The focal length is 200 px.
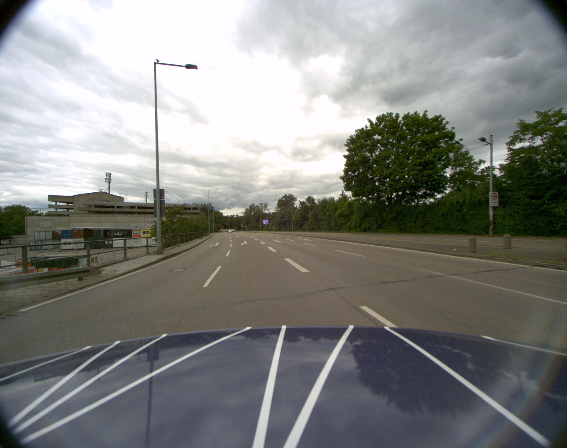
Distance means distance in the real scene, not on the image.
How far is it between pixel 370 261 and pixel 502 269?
13.6ft

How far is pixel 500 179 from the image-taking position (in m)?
20.2

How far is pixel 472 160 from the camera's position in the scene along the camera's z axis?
19979 mm

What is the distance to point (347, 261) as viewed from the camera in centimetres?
899

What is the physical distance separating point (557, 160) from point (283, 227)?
201 ft

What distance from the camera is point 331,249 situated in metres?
13.7

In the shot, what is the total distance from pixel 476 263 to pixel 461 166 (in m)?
18.2

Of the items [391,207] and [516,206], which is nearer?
[516,206]

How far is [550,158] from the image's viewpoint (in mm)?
13470

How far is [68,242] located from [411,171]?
87.0 metres

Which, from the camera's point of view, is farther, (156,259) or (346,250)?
(346,250)

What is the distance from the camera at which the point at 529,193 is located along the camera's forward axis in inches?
580

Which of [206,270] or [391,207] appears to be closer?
[206,270]

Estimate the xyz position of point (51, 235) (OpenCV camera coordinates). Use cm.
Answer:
(-7106, 285, 6068)

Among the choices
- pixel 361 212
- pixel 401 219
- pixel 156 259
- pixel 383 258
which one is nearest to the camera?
pixel 383 258

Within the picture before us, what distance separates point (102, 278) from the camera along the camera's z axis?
702 centimetres

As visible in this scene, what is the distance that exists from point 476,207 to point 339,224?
68.2 ft

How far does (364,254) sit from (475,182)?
19.4 metres

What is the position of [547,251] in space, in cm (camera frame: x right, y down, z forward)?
(1309, 125, 990)

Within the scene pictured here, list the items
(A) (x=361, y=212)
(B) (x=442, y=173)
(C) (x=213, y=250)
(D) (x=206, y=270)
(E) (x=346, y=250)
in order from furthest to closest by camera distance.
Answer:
(A) (x=361, y=212), (B) (x=442, y=173), (C) (x=213, y=250), (E) (x=346, y=250), (D) (x=206, y=270)

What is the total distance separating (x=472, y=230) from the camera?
59.6 ft

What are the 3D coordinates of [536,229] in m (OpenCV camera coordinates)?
(18.34, 0.26, 14.52)

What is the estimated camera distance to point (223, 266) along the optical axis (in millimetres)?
8954
